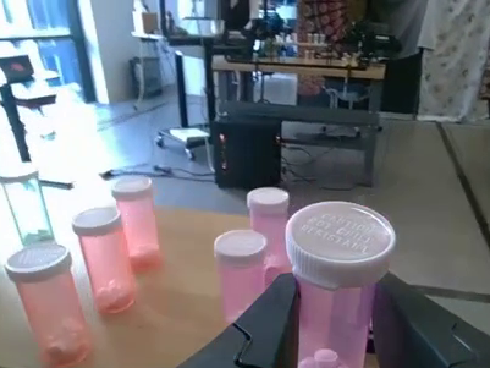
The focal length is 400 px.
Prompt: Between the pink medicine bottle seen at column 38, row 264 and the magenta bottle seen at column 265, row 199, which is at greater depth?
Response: the magenta bottle

